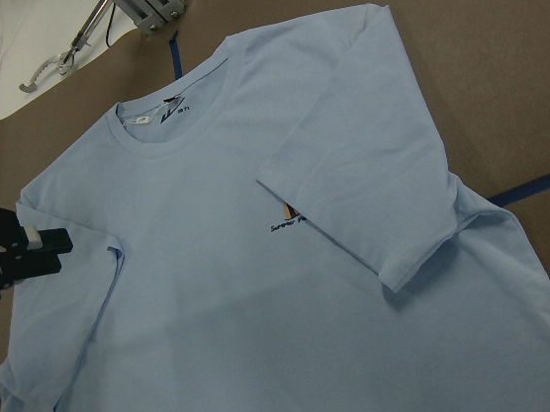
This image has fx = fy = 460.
<question>Between point (x=484, y=383) and point (x=372, y=130), which is further from where the shot was taken?</question>
<answer>Point (x=372, y=130)</answer>
<question>From where this photo was taken, how far away is point (x=134, y=244)? Round it.</question>
<answer>Roughly 47 cm</answer>
<question>Tell me how far into the scene point (x=257, y=61) sits, measured from the camera. Round it.</question>
<answer>Roughly 48 cm</answer>
<question>Could you estimate how far point (x=333, y=289) is from the camera? Round it.</question>
<answer>Roughly 36 cm</answer>
